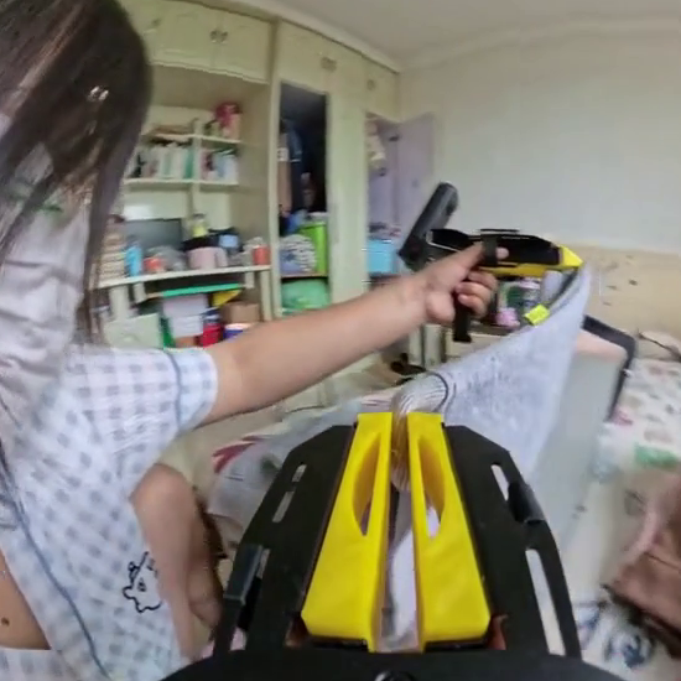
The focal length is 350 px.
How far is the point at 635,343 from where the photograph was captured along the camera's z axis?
1.365 m

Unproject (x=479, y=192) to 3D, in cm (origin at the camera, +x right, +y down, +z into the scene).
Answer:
(101.4, -118.6, 248.3)

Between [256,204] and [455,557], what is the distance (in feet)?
8.637

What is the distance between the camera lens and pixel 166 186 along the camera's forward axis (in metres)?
2.295

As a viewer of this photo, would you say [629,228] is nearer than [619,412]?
No

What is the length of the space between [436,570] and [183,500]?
540mm

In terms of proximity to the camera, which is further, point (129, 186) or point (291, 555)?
point (129, 186)

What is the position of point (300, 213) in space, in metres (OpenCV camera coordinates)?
(-0.307, -0.925, 2.522)

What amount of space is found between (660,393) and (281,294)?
2333mm

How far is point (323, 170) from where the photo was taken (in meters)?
2.608

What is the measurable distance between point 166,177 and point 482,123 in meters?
2.325

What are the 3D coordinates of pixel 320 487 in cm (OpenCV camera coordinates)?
(-0.6, 3.7, 8.4)

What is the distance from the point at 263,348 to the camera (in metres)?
0.435

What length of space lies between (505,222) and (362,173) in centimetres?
119.7

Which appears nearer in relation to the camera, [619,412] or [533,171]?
[619,412]

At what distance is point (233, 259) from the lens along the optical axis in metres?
2.426

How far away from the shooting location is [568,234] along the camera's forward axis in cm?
203.1

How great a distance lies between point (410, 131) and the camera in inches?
112.86

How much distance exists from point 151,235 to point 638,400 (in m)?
2.744

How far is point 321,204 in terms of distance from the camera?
8.690 ft

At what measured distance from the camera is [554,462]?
1.578 feet

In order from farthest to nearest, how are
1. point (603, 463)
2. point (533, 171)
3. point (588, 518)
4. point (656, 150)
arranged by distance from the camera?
point (533, 171)
point (656, 150)
point (603, 463)
point (588, 518)

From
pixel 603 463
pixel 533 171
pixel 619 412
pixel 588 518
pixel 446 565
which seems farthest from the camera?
pixel 533 171
